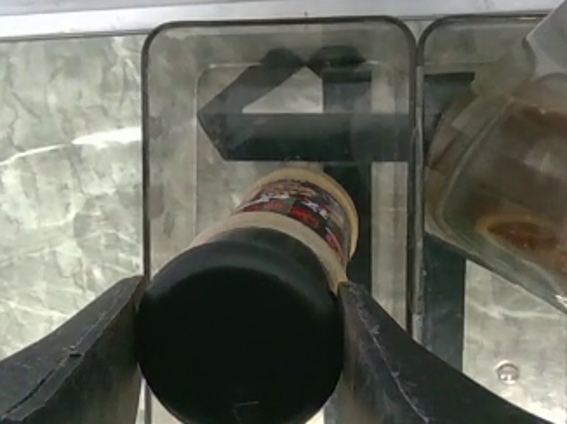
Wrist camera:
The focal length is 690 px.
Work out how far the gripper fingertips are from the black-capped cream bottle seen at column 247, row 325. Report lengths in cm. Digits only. 2.4
